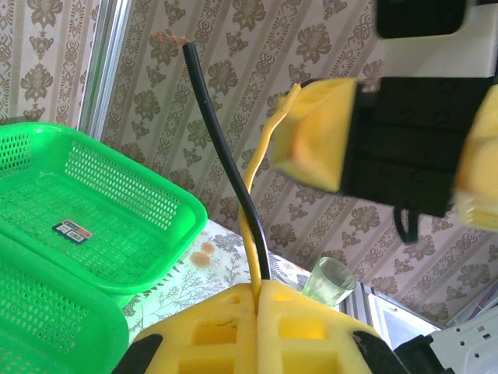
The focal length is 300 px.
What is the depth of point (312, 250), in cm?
74.6
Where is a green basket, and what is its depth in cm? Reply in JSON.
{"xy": [61, 177], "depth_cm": 59.4}
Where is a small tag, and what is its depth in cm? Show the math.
Position in the image: (68, 229)
Endpoints: (59, 223), (86, 239)
Size in the image = sqrt((86 - 59)^2 + (239 - 223)^2) = 31 px
Actual size ≈ 5.4 cm
Distance = focal length * actual size / size in the image = 300 * 5.4 / 31 = 52.3 cm
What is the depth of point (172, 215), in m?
0.579
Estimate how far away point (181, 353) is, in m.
0.059
